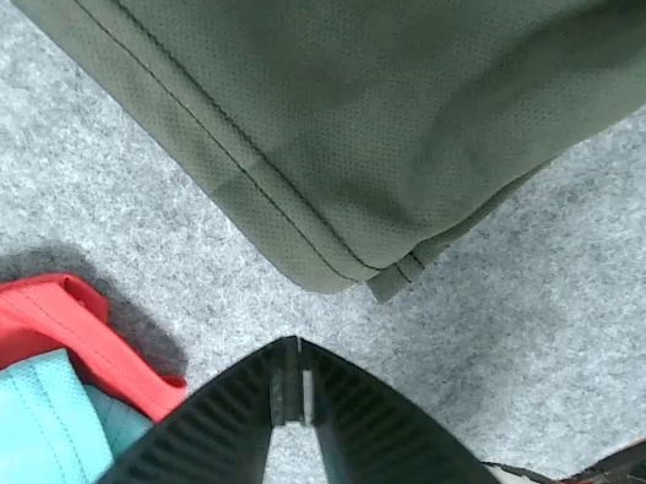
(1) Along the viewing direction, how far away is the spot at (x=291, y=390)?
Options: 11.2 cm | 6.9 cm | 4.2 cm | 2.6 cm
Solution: 11.2 cm
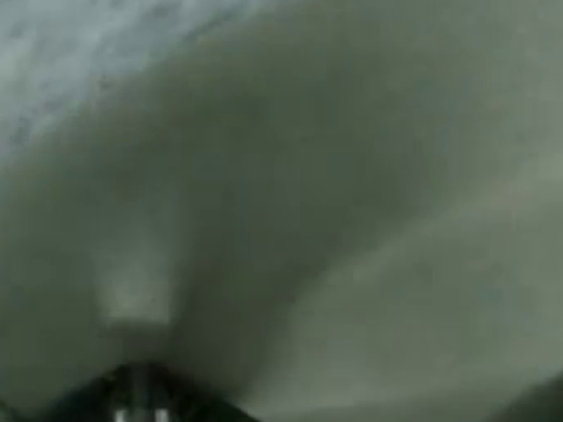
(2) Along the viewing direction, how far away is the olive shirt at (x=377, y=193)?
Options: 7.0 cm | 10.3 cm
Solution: 10.3 cm
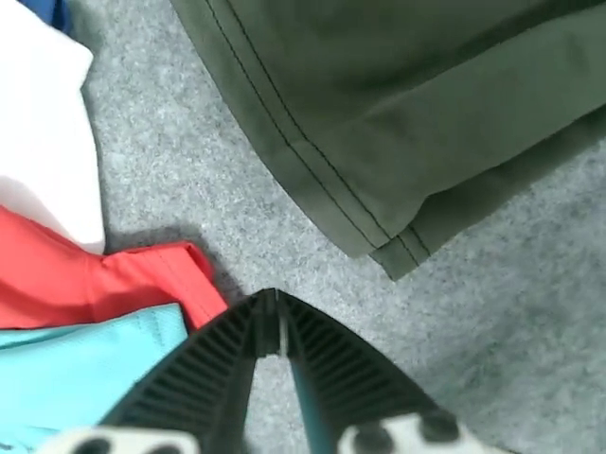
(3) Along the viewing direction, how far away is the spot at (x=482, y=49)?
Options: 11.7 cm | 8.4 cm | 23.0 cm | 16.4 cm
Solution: 16.4 cm
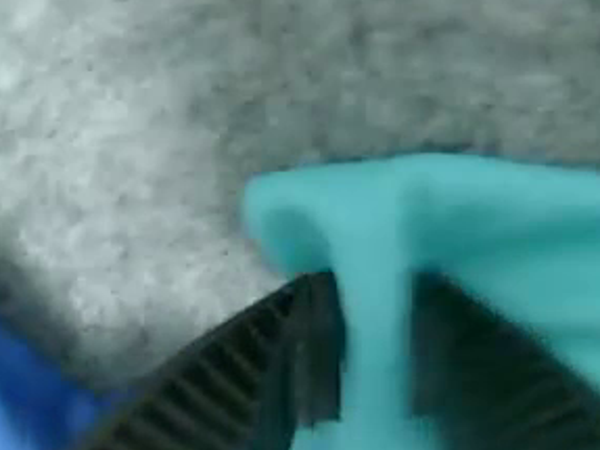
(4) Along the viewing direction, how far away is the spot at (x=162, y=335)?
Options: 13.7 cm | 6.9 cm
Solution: 13.7 cm
